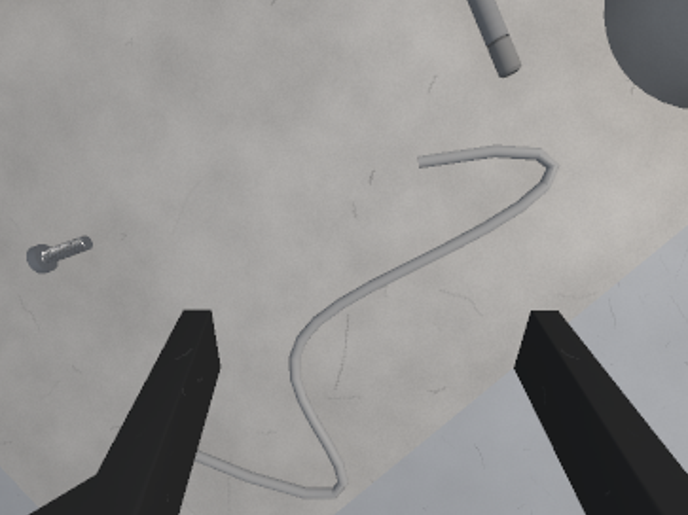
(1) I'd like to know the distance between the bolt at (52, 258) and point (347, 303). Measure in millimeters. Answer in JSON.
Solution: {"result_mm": 117}
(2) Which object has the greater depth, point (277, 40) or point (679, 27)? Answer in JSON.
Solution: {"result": "point (277, 40)"}
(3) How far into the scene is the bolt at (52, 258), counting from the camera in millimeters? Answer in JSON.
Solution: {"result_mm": 175}
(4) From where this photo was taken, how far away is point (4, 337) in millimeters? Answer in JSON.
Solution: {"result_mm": 189}
